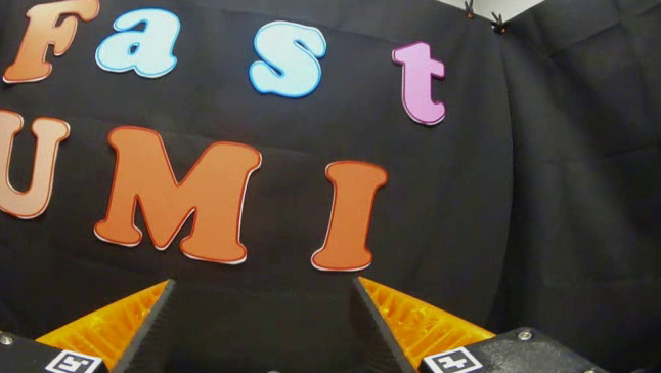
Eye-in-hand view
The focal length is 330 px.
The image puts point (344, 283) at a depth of 81.1 cm.
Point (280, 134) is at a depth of 79.5 cm.
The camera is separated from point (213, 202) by 71.8 cm.
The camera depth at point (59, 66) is 63.9 cm.
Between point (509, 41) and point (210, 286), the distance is 159.0 cm.
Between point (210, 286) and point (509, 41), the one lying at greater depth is point (509, 41).
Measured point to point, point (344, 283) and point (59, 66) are 101.6 cm apart.
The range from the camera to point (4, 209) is 55.8 cm.
